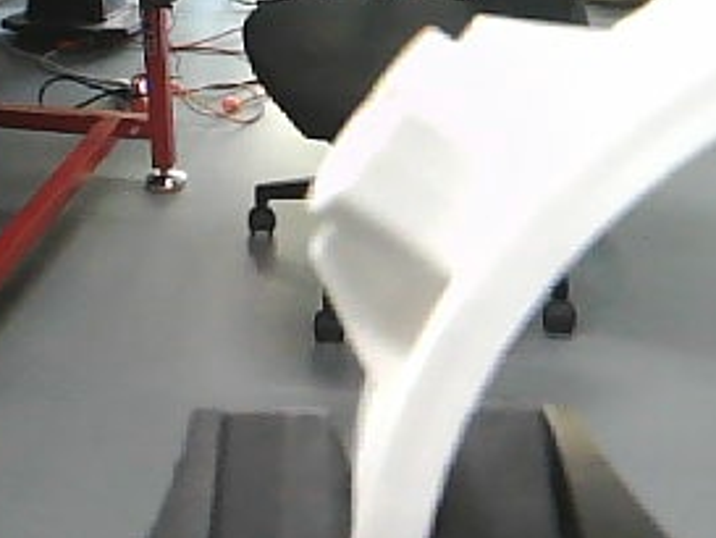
distance camera to the point at 203,114:
2.8 meters.
straight-line distance the white curved PVC pipe @ 696,64 to the point at 38,436:
1.9 meters.
the point at 698,248 to the point at 615,111 dist:
2.3 meters.
farther target (the white curved PVC pipe @ 696,64, the point at 654,303):
The point at 654,303.
